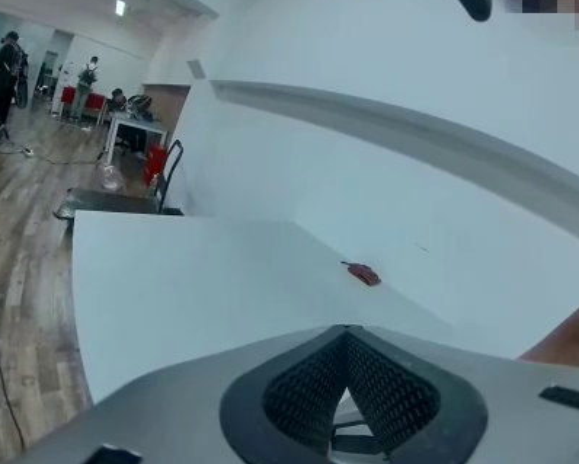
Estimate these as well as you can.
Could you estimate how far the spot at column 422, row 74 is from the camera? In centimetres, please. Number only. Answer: 58
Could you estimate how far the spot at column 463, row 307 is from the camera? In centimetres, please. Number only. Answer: 64
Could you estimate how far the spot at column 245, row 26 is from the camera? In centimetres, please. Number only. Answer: 138
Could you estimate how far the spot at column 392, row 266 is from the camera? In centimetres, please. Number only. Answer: 84
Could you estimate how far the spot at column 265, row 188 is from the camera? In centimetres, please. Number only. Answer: 134
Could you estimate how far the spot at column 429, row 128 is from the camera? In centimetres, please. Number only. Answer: 67
